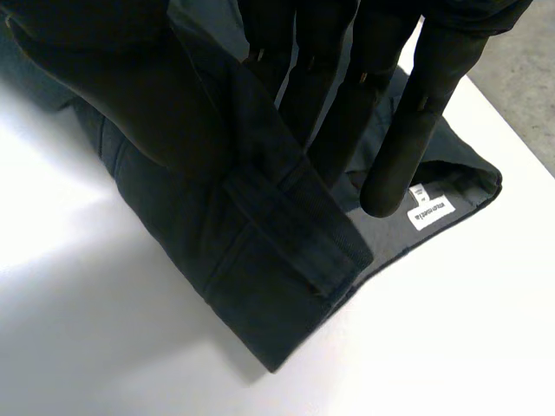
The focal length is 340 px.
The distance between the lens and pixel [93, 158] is 18.9 cm.
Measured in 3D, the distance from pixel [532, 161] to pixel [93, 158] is 64.9 cm.
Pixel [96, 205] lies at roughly 18.0 cm from the camera.
